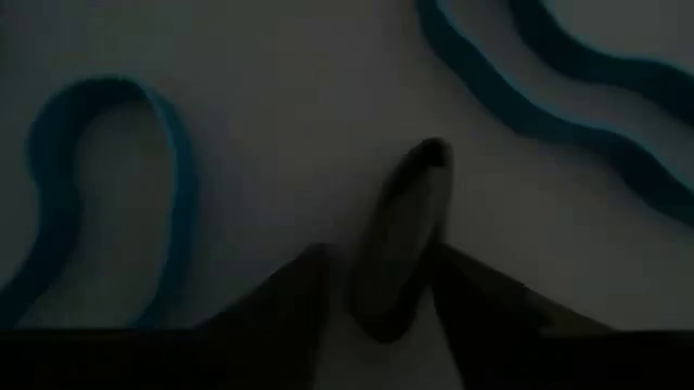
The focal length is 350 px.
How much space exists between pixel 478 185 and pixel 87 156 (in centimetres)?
12.4

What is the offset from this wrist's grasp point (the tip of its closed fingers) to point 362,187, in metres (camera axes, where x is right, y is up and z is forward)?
(-0.007, 0.021, 0.004)

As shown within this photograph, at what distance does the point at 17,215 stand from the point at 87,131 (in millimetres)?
31

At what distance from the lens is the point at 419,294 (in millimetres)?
102

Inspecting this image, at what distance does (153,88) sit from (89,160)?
3.0cm

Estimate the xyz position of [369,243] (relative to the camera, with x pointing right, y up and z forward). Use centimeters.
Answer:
(0.6, -1.4, 10.4)

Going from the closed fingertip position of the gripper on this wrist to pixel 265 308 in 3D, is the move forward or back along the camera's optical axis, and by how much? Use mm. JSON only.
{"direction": "back", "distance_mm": 45}

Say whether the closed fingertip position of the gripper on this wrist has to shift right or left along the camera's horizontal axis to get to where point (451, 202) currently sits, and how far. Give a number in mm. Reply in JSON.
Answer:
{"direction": "right", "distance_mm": 22}

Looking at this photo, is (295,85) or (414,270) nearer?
(414,270)

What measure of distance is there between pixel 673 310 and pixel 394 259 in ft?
0.31

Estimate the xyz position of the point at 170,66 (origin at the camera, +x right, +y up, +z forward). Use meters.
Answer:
(-0.059, 0.043, 0.115)

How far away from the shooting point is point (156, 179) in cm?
10.8

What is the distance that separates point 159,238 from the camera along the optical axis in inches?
4.14

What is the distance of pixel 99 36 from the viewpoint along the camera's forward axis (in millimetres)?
115

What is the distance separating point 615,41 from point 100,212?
7.32 inches

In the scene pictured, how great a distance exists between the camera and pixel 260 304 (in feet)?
0.21

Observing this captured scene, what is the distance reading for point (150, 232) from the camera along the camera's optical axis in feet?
0.35

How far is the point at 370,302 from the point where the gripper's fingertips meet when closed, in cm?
1.7

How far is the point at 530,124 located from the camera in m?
0.12

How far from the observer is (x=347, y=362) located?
4.06 inches

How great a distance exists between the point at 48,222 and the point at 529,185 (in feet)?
0.49

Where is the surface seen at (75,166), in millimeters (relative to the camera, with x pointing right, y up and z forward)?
(-85, 9, 108)

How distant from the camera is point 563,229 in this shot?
115 millimetres
